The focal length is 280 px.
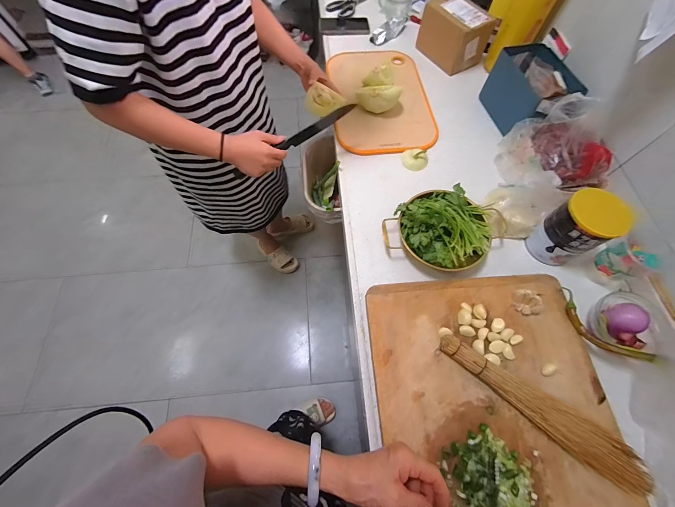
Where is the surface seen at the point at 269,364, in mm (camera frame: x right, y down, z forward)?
(-304, 498, 1277)

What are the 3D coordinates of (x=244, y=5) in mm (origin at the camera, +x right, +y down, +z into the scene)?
(-197, -523, 602)

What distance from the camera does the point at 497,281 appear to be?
571mm

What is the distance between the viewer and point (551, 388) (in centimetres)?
49.8

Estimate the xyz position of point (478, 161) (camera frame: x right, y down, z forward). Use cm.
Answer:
(41.2, -26.9, 83.1)

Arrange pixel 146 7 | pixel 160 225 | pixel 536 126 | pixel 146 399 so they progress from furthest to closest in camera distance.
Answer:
pixel 160 225
pixel 146 399
pixel 536 126
pixel 146 7

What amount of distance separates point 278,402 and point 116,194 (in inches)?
54.07

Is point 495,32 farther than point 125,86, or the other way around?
point 495,32

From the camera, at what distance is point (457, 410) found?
1.586 feet

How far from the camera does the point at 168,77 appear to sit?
53.3 cm

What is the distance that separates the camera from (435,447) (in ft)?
1.51

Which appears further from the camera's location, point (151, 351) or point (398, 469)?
point (151, 351)

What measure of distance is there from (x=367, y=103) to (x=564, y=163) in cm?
46.9

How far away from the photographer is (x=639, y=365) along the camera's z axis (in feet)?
1.67

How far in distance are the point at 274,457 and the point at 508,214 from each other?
61.5cm

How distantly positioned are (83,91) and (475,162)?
2.929 feet

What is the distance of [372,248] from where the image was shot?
24.68 inches

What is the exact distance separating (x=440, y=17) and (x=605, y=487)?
1.08 meters

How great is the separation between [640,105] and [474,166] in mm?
342

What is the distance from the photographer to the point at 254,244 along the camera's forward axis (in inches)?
60.32

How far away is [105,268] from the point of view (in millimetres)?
1459

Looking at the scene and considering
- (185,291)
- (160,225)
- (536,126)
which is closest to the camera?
(536,126)

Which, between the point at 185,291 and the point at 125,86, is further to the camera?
the point at 185,291
